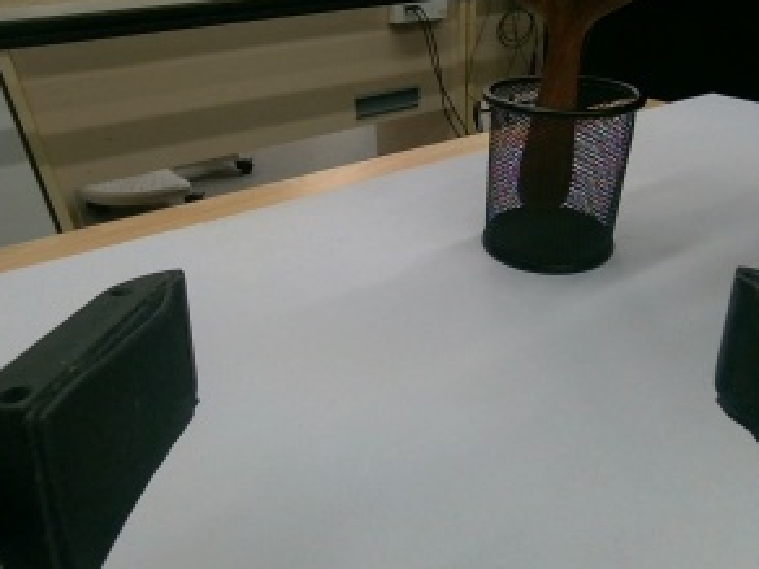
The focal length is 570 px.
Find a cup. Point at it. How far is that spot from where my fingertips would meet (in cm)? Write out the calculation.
Where the fingertips would meet: pixel (441, 294), depth ≈ 11.4 cm
Cup: pixel (552, 214), depth ≈ 32.0 cm
Ahead = object depth - fingertip depth = 32.0 - 11.4 = 20.6 cm
Right of the fingertips ≈ 8.1 cm
Down from the fingertips ≈ -3.2 cm
Total distance = √(ahead² + right² + down²) = √(20.6² + 8.1² + (-3.2)²) = 22.4 cm
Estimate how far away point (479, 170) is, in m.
0.489
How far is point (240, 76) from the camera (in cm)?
138.7
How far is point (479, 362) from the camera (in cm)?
26.8
